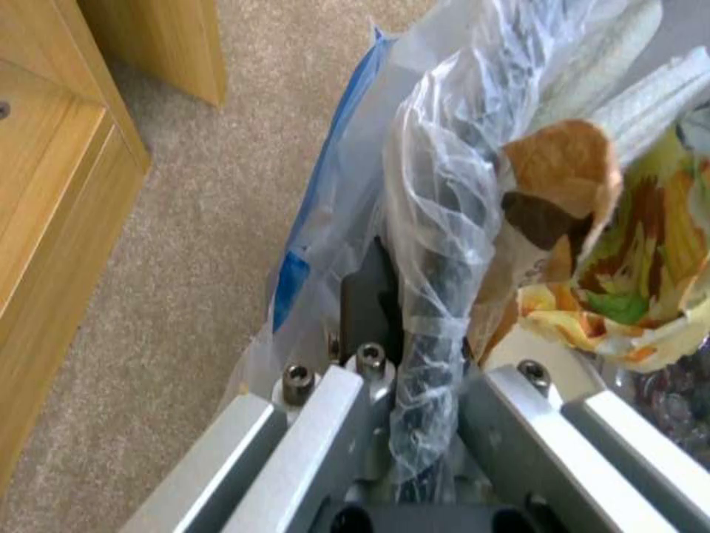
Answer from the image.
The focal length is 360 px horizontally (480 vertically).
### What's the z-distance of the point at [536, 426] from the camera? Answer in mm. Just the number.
78

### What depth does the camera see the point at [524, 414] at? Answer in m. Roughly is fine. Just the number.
0.08

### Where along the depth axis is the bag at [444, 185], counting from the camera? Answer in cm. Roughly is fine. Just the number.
10

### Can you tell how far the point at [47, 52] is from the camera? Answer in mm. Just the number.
280

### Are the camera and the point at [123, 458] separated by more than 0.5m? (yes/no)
No

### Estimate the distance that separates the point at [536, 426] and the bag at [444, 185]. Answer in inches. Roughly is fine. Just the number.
2

